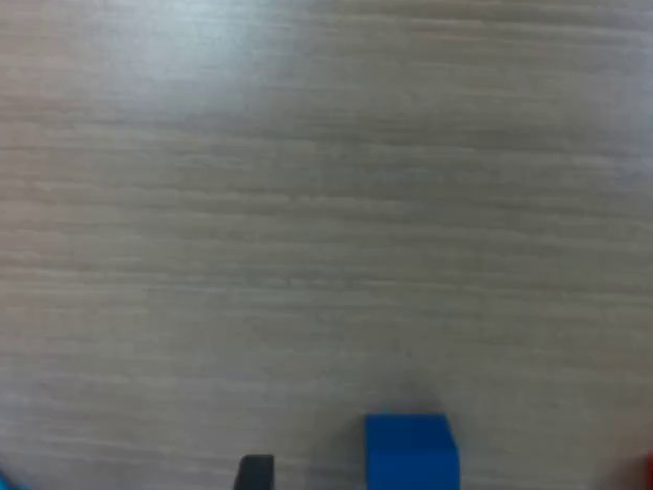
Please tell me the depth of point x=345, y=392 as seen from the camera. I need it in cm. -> 20.6 centimeters
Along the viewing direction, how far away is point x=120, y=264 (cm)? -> 20.3 centimeters
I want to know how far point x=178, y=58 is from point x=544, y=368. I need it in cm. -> 14.7 centimeters
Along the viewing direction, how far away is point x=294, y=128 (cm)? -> 19.6 centimeters
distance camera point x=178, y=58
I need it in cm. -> 19.5 centimeters
